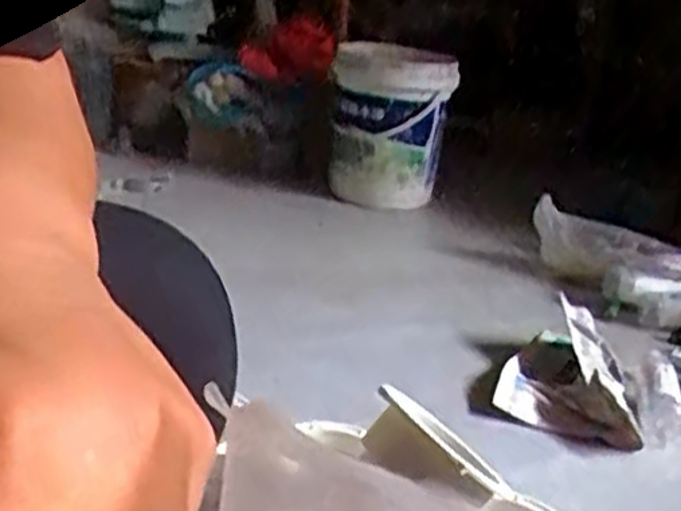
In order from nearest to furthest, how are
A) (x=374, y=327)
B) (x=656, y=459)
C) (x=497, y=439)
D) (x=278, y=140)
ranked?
(x=656, y=459) → (x=497, y=439) → (x=374, y=327) → (x=278, y=140)

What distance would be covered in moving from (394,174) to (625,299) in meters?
0.590

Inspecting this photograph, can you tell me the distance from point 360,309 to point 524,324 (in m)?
0.379

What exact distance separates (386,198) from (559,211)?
37.4cm

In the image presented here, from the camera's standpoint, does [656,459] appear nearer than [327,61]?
Yes

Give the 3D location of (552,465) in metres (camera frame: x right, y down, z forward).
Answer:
(0.315, 0.312, 1.347)

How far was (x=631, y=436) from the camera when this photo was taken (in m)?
1.233

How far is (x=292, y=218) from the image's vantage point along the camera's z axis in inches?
76.16

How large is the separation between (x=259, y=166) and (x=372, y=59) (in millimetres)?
369

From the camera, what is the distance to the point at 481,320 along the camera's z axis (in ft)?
4.991

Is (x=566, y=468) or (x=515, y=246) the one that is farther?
(x=515, y=246)

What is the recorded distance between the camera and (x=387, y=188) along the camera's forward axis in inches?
73.99

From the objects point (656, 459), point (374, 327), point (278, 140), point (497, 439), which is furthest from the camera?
point (278, 140)

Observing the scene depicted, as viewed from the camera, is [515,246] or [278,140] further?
[278,140]

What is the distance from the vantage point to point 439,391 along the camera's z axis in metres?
1.507

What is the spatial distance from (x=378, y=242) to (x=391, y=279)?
0.381 ft

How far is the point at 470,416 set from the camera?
1.448 m

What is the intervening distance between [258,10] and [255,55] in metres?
0.204

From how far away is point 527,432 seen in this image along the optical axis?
1393 mm

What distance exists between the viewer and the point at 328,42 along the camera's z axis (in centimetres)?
214.5

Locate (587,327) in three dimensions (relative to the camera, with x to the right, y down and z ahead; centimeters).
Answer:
(35.4, 10.3, 130.1)

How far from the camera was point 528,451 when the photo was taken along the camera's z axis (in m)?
1.401

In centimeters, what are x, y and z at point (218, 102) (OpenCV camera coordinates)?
(-28.6, -35.7, 211.9)
